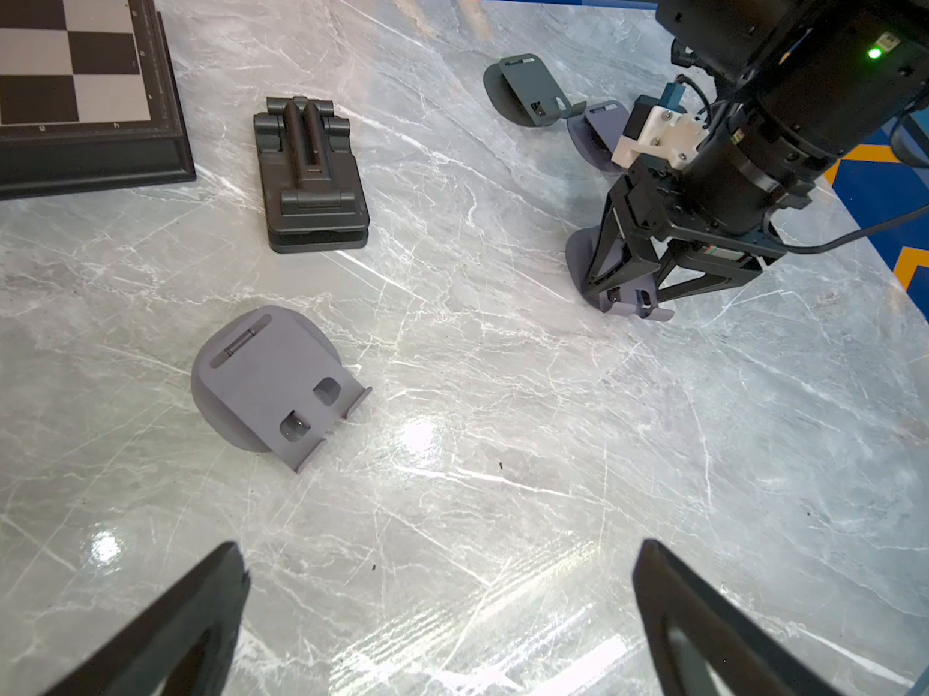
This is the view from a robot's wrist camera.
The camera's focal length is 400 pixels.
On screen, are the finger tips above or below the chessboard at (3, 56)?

below

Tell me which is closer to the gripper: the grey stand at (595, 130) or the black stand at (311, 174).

black stand

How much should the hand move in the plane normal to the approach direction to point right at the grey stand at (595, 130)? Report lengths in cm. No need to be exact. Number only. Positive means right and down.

[15, -8]

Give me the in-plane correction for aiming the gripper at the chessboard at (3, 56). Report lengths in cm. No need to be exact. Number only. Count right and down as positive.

[-26, -12]

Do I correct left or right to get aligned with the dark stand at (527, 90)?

right

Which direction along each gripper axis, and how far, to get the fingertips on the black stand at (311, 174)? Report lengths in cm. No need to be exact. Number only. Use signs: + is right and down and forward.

[-9, -6, 23]

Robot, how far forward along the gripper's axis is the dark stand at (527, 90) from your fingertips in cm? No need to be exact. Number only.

39

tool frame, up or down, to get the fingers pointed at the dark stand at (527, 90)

up

